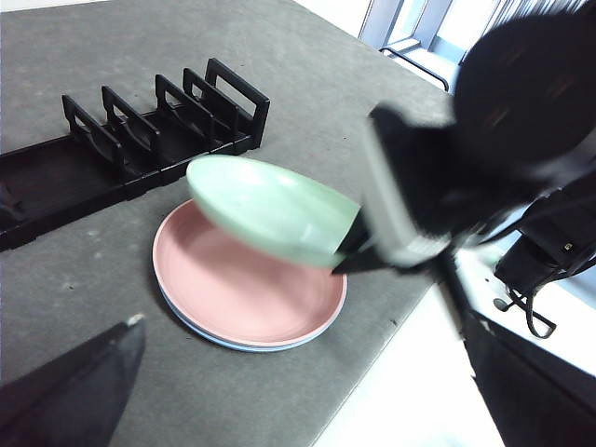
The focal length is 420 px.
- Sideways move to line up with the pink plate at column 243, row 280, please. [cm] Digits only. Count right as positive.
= -6.7
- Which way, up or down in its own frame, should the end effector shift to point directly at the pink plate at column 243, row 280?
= down
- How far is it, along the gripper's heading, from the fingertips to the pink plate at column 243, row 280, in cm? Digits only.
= 29.5
